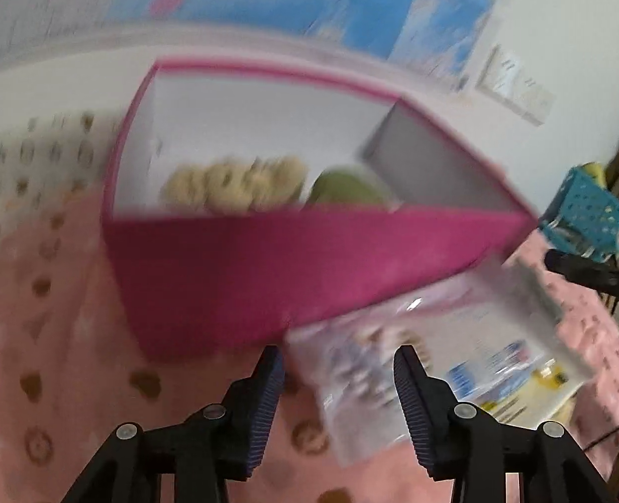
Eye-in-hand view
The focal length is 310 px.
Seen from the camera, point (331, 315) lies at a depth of 7.1 inches.
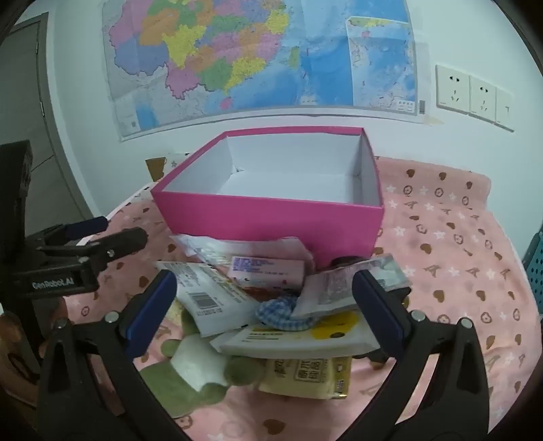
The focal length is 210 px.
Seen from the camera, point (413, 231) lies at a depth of 10.2 inches.
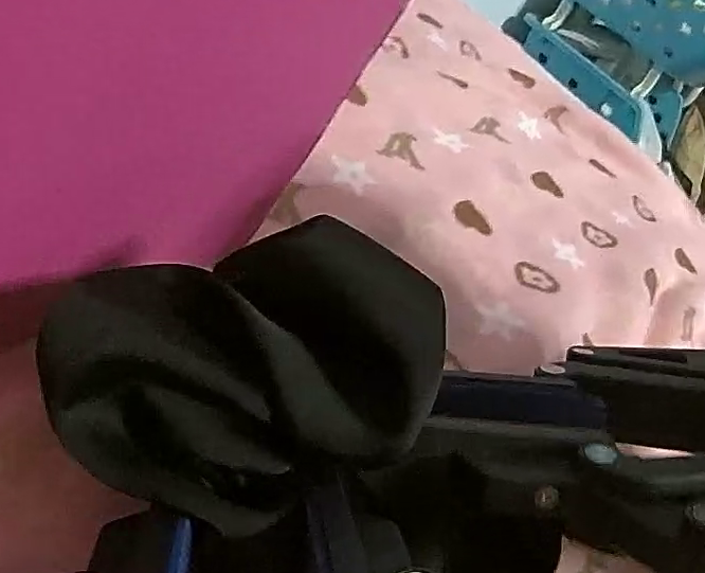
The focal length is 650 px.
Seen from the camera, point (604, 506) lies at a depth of 4.5 inches.
